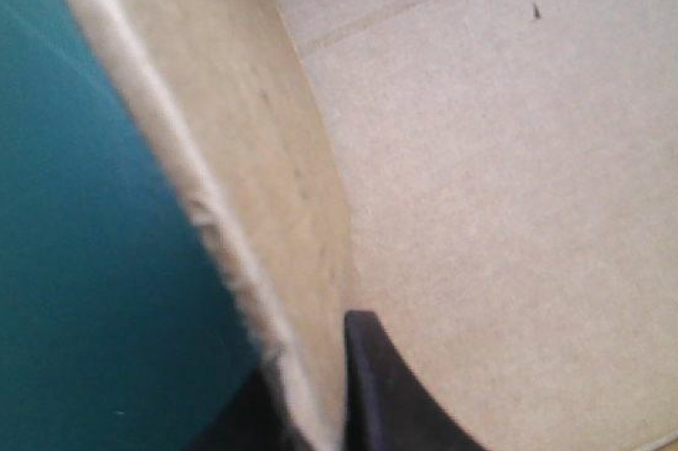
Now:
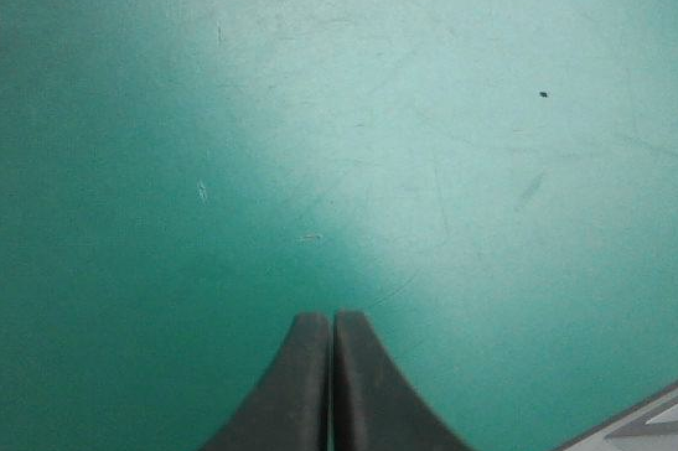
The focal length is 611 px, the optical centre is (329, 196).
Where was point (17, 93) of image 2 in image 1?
out of view
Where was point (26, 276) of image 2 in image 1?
out of view
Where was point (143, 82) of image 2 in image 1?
out of view
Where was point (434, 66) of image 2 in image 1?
out of view
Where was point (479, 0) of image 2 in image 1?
out of view
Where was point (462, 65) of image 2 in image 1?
out of view
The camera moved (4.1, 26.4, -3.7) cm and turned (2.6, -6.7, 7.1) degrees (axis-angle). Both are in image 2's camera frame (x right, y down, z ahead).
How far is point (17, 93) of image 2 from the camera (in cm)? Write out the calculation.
Same point in image 1: out of view, so can't triangulate
Estimated depth: about 25.8 cm
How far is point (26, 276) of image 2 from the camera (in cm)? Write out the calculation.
Same point in image 1: out of view, so can't triangulate
Estimated depth: about 25.7 cm
